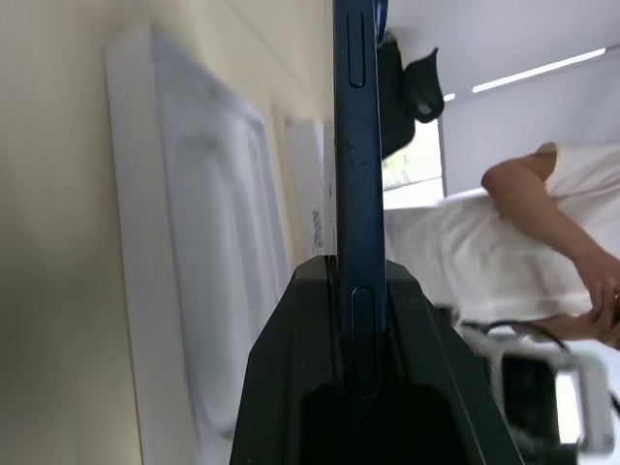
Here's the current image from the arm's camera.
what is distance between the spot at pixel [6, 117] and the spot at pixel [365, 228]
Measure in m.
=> 0.101
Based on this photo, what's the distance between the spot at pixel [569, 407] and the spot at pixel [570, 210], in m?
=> 0.773
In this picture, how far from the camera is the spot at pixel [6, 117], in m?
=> 0.100
